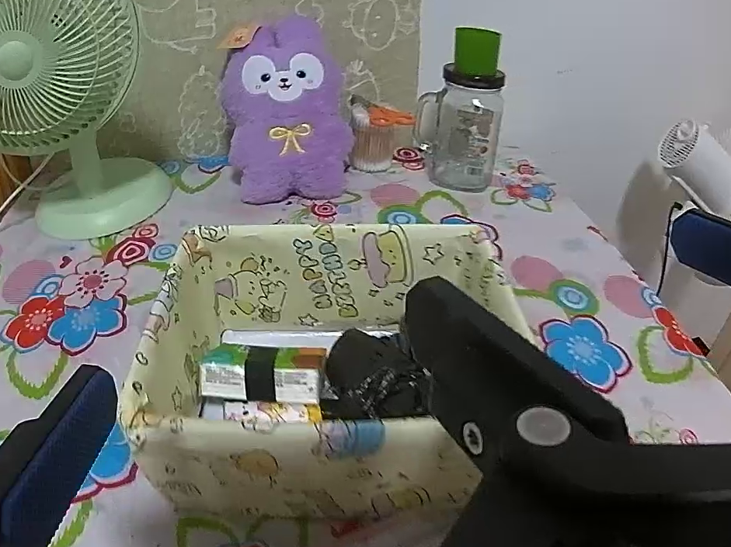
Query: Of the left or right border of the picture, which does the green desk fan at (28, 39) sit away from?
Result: right
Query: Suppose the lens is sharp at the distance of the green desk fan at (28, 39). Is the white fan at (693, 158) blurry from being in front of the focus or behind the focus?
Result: behind the focus
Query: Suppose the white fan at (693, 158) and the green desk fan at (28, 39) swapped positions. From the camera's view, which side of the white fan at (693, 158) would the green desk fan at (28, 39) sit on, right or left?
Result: right
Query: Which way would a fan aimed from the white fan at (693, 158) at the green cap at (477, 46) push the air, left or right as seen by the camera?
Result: left
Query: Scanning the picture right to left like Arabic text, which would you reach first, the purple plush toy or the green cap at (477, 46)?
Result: the green cap
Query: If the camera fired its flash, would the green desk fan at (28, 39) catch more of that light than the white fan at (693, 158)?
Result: yes
